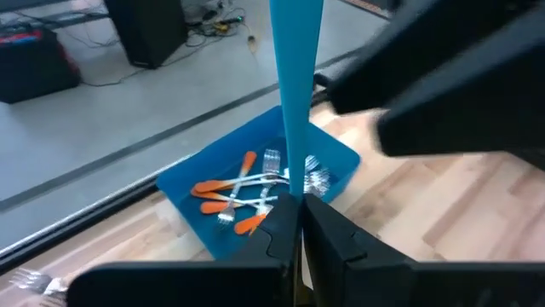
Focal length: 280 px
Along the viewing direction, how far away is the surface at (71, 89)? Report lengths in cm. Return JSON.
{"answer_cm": 218.2}
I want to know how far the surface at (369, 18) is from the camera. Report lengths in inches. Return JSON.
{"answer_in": 119.5}
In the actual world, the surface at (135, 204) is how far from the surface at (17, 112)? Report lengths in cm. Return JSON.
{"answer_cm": 230.2}
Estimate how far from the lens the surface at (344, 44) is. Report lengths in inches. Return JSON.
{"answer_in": 103.8}
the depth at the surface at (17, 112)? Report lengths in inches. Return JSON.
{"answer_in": 78.3}
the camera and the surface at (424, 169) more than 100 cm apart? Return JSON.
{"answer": false}
